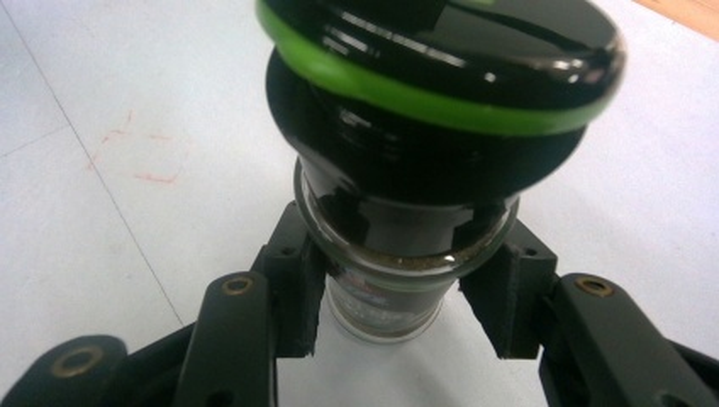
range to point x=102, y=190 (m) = 0.159
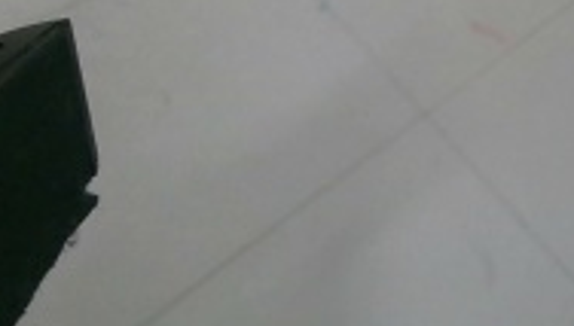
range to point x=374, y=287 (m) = 0.184
